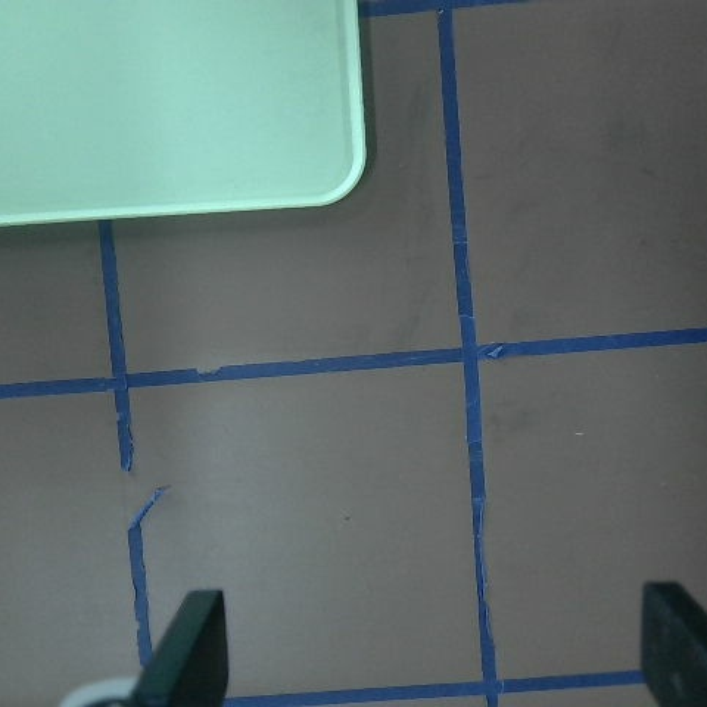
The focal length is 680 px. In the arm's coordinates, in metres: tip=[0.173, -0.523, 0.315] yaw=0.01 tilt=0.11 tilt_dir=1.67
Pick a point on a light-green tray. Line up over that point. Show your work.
Light-green tray: at (53, 109)
Where the gripper would land: (405, 441)
Error right in the image ≈ -0.234 m
Error up in the image ≈ 0.234 m
Image right, in the arm's axes = (cos(yaw), sin(yaw)) = (cos(0.01), sin(0.01)) = (1.000, 0.010)
Image up, in the arm's axes = (-sin(yaw), cos(yaw)) = (-0.010, 1.000)
Move = error right × image right + error up × image up = -0.234 × (1.000, 0.010) + 0.234 × (-0.010, 1.000) = (-0.236, 0.232) m
Target = tip + move = (0.173, -0.523) + (-0.236, 0.232) = (-0.063, -0.291) m
Distance to move = √((-0.236)² + 0.232²) = 0.331 m
Lined up before the move (within 0.02 m)? 0.331 ≥ 0.02, so no
